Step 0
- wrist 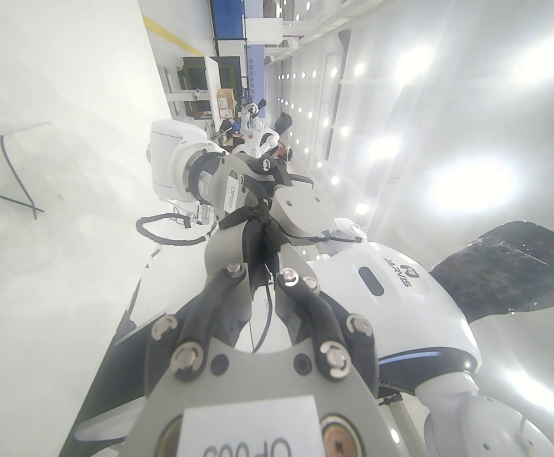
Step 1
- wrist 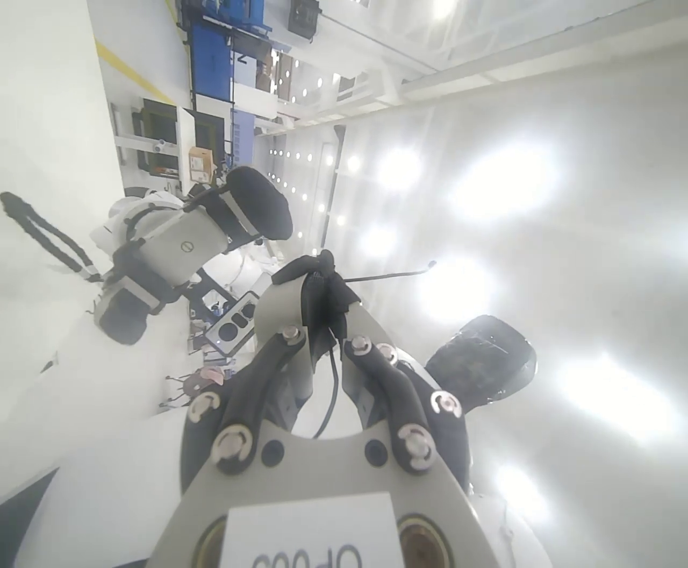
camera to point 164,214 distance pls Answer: about 0.21m
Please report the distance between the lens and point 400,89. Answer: about 4.47m
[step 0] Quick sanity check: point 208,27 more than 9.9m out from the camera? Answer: no
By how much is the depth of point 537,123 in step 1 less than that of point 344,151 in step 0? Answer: 2.43m
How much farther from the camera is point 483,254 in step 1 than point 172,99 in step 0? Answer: 1.50m
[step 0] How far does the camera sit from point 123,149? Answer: about 0.39m
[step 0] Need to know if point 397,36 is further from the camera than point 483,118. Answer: yes
